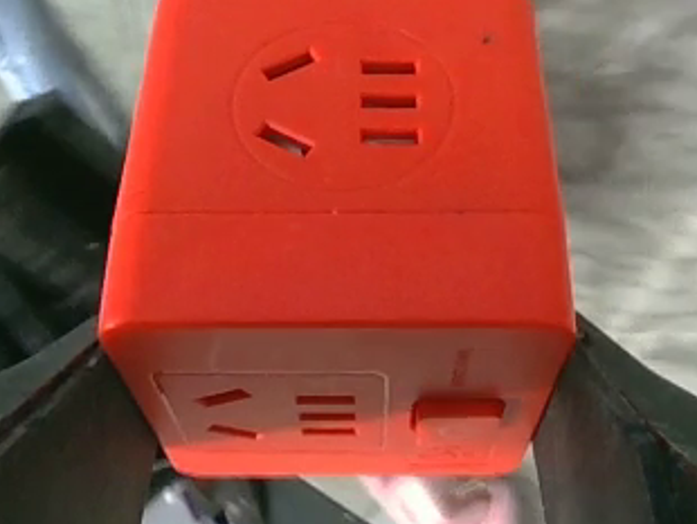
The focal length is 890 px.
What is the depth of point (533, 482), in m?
0.336
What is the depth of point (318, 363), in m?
0.116
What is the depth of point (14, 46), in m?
0.388
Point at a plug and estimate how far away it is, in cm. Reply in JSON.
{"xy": [338, 295], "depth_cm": 11.1}
